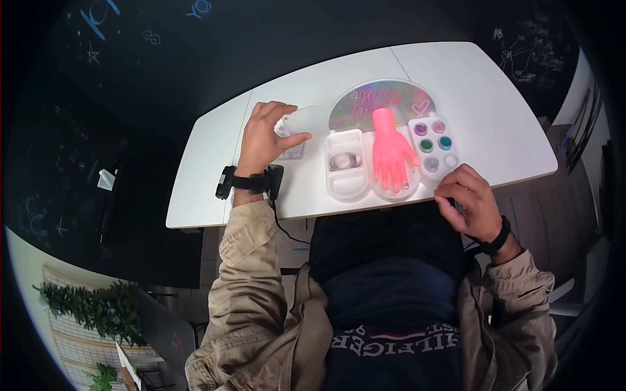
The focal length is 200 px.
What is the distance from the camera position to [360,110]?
1.241ft

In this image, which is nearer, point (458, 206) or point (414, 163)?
point (458, 206)

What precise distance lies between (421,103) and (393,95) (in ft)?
0.228

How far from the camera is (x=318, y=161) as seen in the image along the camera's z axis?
19.58 inches

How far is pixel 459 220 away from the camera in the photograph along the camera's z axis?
24.5 centimetres

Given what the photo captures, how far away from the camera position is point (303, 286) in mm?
418

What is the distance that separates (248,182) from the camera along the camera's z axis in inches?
13.84

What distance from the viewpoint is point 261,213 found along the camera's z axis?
14.34 inches

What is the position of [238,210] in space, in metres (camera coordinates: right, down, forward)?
(-0.128, 0.035, 0.346)

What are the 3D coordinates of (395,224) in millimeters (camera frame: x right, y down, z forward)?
(204, 78, 441)

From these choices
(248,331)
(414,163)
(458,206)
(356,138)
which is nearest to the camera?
(248,331)

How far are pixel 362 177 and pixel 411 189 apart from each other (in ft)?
0.352

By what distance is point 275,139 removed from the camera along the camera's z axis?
35.9 centimetres

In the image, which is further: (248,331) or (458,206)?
(458,206)

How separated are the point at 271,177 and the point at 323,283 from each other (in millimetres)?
255

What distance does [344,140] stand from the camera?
1.457 ft

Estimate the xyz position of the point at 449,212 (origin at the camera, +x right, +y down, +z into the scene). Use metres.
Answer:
(0.220, 0.033, 0.260)

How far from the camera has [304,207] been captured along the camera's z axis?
46.1 centimetres

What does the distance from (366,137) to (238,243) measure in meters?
0.349

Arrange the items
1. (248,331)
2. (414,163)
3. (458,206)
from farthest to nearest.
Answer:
1. (414,163)
2. (458,206)
3. (248,331)

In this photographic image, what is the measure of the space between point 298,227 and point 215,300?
97.8 centimetres

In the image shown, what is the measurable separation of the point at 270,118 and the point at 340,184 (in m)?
0.199
